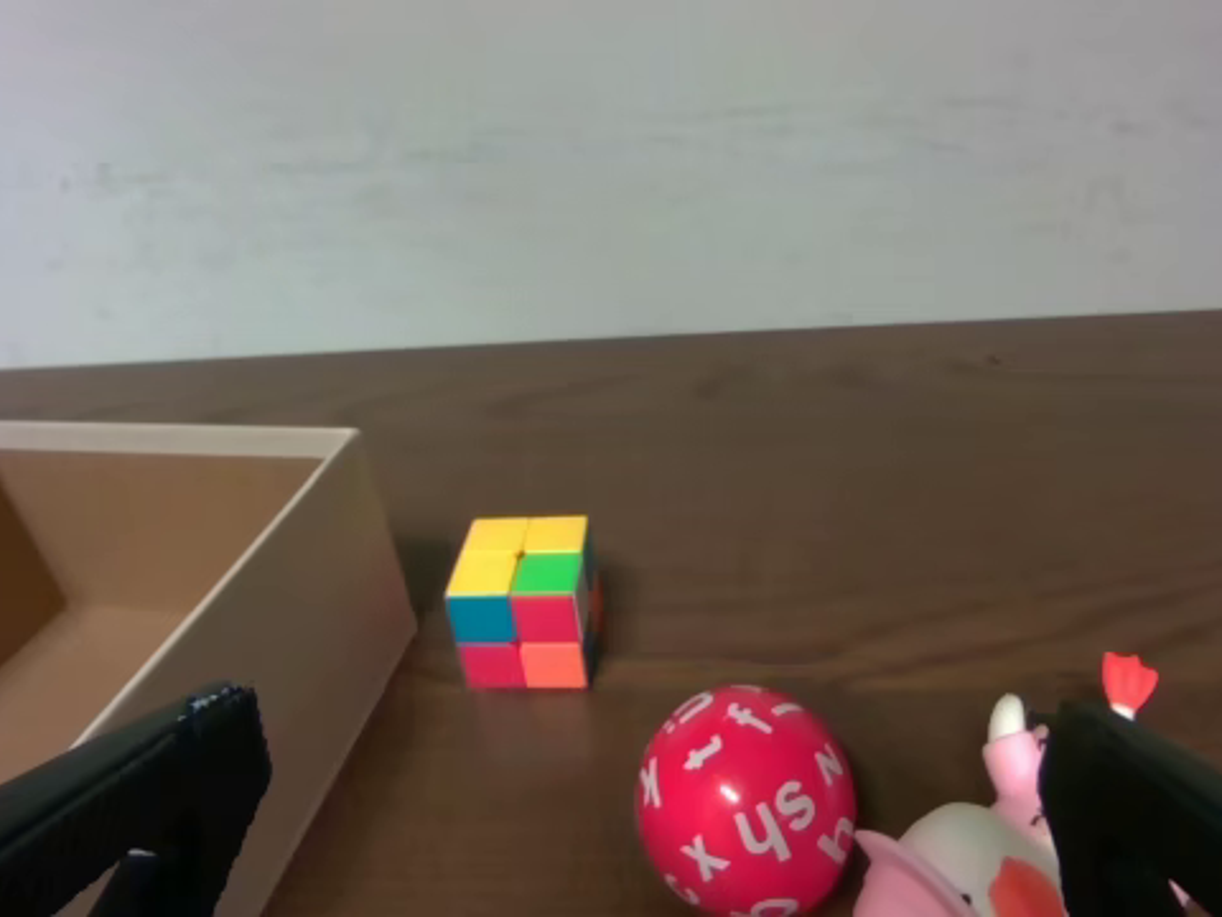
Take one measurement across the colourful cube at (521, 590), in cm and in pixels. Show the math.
Actual span ≈ 6.7 cm
Edges: (521, 518), (521, 686)
Apparent span = 686 − 518 = 168 px
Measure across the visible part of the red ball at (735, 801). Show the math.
Actual span ≈ 5.9 cm
Edges: (637, 801), (854, 801)
Apparent span = 854 − 637 = 217 px
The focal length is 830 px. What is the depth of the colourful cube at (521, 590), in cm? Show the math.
Distance = focal length × actual span ÷ apparent span = 830 × 6.7 ÷ 168 = 33.1 cm
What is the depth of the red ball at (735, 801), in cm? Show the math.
Distance = focal length × actual span ÷ apparent span = 830 × 5.9 ÷ 217 = 22.6 cm
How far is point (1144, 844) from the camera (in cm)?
7.3
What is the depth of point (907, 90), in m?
0.520
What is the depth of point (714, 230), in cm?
57.5
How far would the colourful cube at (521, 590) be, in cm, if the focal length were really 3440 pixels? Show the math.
Distance = focal length × actual span ÷ apparent span = 3440 × 6.7 ÷ 168 = 137.2 cm
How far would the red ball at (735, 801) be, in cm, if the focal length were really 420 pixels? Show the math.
Distance = focal length × actual span ÷ apparent span = 420 × 5.9 ÷ 217 = 11.4 cm
